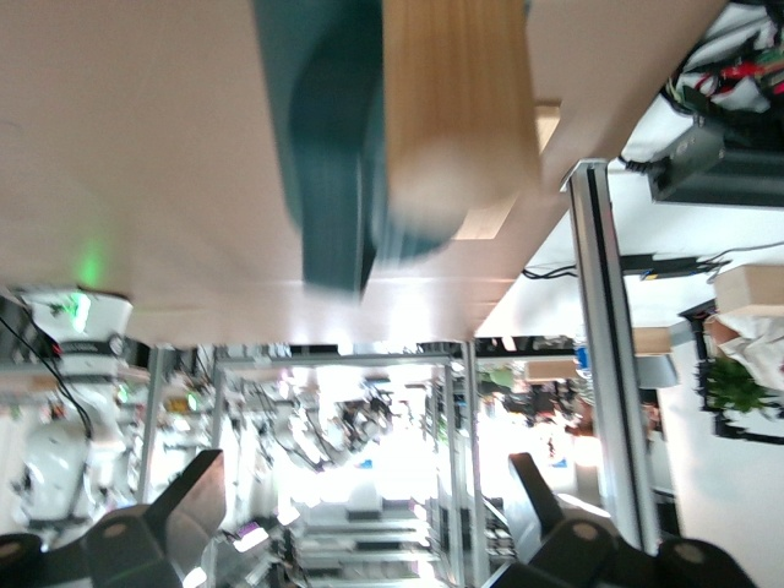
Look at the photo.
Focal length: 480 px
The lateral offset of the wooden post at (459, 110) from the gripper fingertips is 24 mm to the right.
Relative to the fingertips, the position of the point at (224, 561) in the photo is lower.
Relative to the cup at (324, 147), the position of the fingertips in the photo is lower.
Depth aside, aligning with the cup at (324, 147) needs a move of 20 mm to the left and 122 mm up.
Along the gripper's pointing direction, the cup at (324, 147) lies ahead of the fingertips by 45 mm.
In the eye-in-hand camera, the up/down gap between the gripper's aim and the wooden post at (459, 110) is 108 mm up.
